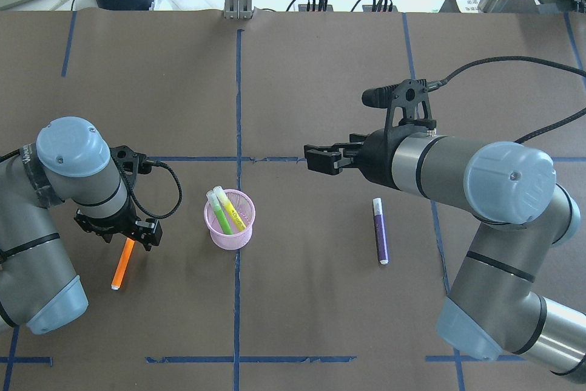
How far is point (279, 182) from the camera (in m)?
0.89
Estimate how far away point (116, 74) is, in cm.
97.2
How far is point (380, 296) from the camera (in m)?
0.80
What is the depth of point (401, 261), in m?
0.82
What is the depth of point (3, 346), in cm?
76.0
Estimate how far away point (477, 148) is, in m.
0.43
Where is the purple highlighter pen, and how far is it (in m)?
(381, 234), 0.833 m
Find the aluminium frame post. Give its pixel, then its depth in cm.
(238, 5), 99.2 cm
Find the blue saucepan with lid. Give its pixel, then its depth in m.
(108, 0), 1.103 m
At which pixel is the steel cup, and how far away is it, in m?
(491, 2), 1.075 m
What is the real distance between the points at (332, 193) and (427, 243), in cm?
20.7
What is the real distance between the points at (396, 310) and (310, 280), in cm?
16.7
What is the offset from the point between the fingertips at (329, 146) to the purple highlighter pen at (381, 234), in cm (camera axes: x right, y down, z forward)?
13.0, 15.1, 15.2
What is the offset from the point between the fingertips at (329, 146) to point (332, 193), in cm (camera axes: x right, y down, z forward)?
4.3, 7.0, 19.0
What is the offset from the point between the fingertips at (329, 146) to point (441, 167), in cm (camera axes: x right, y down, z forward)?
7.4, 5.7, -23.3
